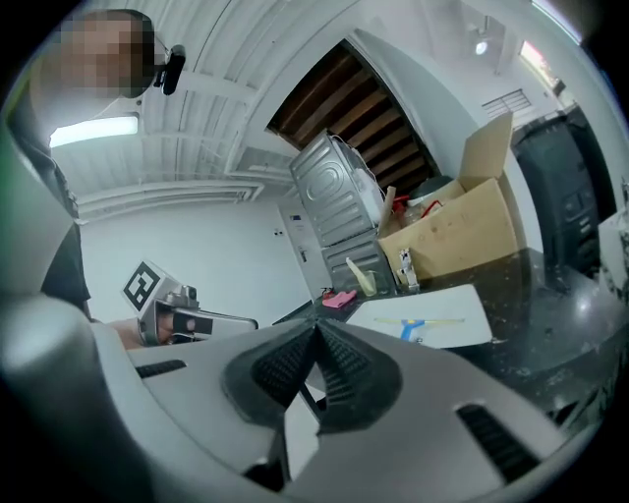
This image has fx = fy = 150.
Work out how far the point at (181,266) is from the camera's viewpoint. Answer in meters. Answer: about 1.53 meters
For this image, determine the depth of the point at (212,281). Answer in meters. Answer: about 1.76 meters
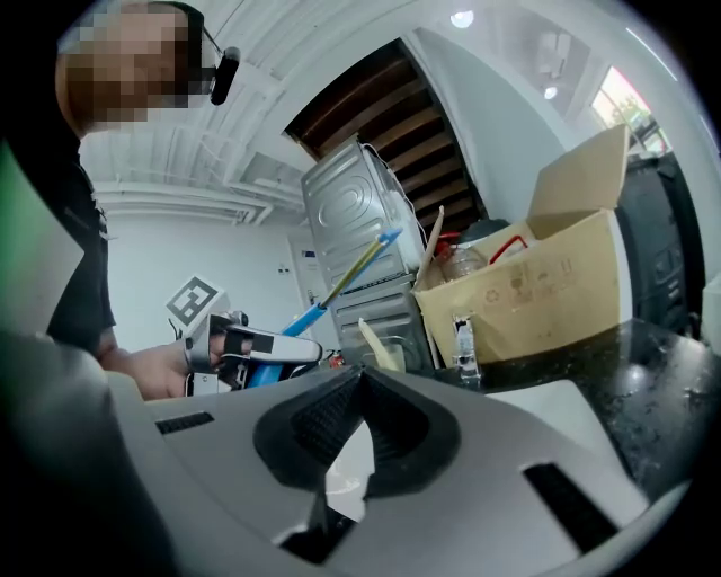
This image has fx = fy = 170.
Work out how far the point at (499,294) is from the camera's viewpoint. Answer in meters. Answer: about 0.32 meters
For this image, determine the depth of the point at (416,193). Answer in meters. Answer: about 1.79 meters
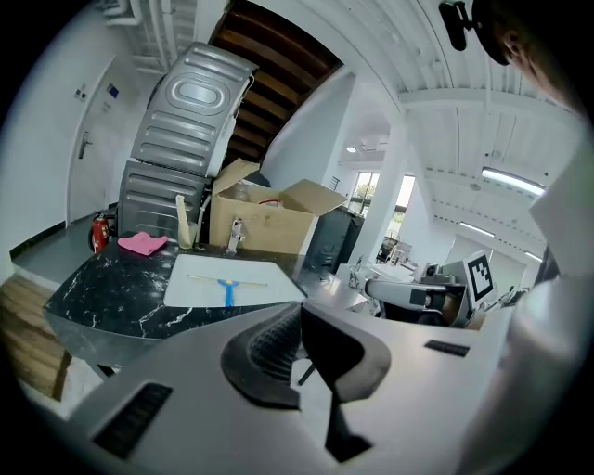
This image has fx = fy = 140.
Work out how far the point at (177,204) is from the camera's viewpoint. Answer in meters. Answer: about 0.41 meters
For this image, determine the depth of the point at (329,209). Answer in meters. Answer: about 0.84 meters
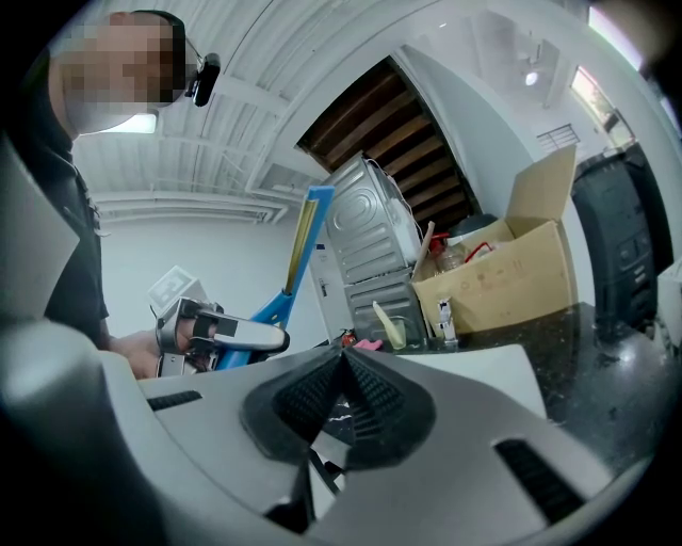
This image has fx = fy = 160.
Work out how far the point at (382,182) is from the camera's viewpoint. Answer in meters. Answer: about 0.99 meters
For this image, determine the depth of the point at (442,162). Answer in meters. Answer: about 1.46 meters
